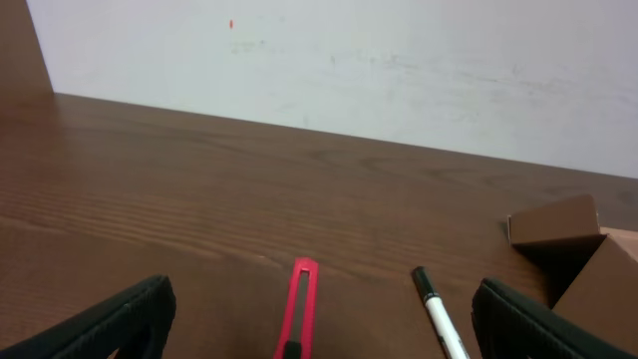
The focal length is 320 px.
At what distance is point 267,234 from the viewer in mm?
363

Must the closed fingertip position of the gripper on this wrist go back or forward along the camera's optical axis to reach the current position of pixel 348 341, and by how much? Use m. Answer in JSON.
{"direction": "forward", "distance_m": 0.168}

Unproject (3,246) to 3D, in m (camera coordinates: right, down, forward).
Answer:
(-0.301, 0.063, 0.304)

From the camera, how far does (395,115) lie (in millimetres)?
601

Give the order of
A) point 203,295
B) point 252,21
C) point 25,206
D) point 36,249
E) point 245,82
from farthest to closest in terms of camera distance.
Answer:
point 245,82, point 252,21, point 25,206, point 36,249, point 203,295

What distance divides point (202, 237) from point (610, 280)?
36.9 cm

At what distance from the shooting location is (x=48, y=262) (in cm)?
29.5

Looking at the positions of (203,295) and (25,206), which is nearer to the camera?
(203,295)

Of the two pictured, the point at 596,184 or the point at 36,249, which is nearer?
the point at 36,249

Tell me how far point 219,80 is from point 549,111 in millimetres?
598

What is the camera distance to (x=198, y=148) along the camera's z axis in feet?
1.697

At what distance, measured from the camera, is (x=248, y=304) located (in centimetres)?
28.2

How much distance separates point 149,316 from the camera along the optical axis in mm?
87

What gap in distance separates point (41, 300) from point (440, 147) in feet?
1.986

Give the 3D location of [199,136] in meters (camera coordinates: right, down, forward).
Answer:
(-0.207, -0.075, 0.552)

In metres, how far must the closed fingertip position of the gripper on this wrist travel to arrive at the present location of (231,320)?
0.205

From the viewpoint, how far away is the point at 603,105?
1.827ft

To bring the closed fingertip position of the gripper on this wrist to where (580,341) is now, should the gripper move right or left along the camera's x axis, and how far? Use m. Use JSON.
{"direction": "right", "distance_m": 0.051}

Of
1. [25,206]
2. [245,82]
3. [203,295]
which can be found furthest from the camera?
[245,82]

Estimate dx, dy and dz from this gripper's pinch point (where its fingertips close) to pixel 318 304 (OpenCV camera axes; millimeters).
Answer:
(-1, 78, 196)

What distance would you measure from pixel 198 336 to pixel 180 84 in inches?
19.65

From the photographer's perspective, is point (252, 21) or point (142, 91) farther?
point (142, 91)

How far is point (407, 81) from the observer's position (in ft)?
1.865

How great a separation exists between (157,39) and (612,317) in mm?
710

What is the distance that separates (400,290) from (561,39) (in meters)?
0.496

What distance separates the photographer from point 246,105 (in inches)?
24.38

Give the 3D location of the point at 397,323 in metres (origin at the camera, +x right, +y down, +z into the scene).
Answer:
(0.067, 0.126, 0.284)
